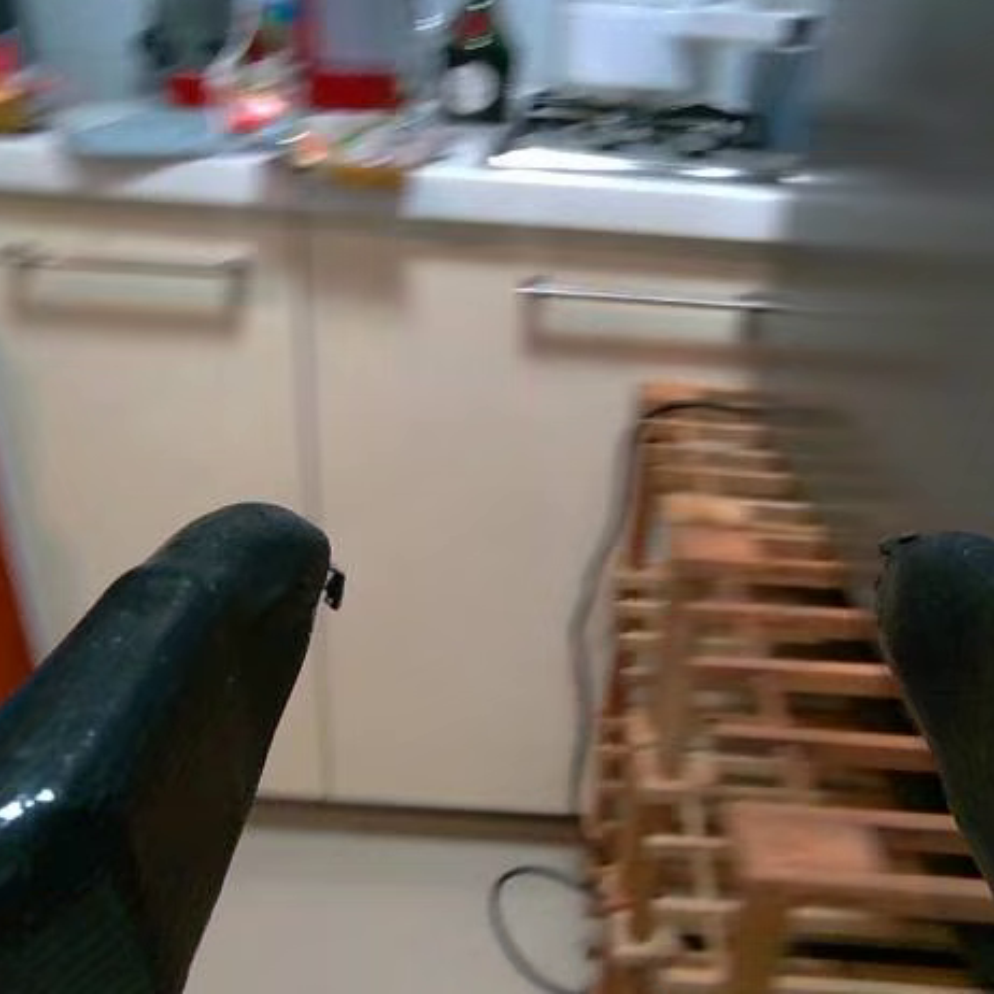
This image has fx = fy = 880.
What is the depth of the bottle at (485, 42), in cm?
102.7
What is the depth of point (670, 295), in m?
0.735
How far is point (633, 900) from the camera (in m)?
0.670
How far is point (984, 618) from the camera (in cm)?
8.2
